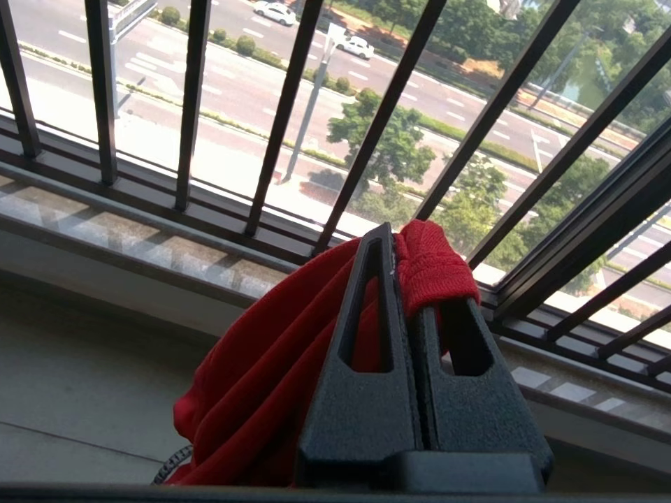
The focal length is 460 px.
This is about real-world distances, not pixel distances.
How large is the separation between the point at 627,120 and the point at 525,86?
16.7cm

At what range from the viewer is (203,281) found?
0.823 m

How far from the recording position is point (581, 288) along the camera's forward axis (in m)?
0.866

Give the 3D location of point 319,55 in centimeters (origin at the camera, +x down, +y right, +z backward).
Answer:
(-26.2, -2.0, -61.0)

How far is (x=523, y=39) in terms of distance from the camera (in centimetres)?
54.7

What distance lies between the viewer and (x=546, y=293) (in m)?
0.833

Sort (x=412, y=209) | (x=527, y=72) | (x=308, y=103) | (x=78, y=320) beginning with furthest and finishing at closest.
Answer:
(x=78, y=320) > (x=412, y=209) > (x=308, y=103) > (x=527, y=72)

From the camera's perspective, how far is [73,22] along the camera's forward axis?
0.648 m

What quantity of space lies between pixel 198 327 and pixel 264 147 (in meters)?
0.427

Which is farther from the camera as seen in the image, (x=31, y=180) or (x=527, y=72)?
(x=31, y=180)

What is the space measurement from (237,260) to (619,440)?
3.216ft

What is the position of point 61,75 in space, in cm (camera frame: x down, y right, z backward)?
(-27.1, -42.0, -71.9)

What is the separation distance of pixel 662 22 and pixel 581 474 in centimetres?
107.9

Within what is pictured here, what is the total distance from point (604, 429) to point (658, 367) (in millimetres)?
192

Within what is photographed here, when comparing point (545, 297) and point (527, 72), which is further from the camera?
point (545, 297)

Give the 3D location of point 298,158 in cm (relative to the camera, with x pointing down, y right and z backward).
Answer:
(-15.3, -5.9, -76.0)

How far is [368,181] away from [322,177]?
0.080 m

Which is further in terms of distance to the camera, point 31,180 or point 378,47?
point 31,180

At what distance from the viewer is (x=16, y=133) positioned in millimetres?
807

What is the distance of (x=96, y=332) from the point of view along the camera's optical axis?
0.985m

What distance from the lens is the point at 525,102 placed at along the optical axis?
60.5 centimetres

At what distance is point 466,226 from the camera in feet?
2.640

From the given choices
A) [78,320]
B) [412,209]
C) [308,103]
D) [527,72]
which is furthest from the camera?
[78,320]
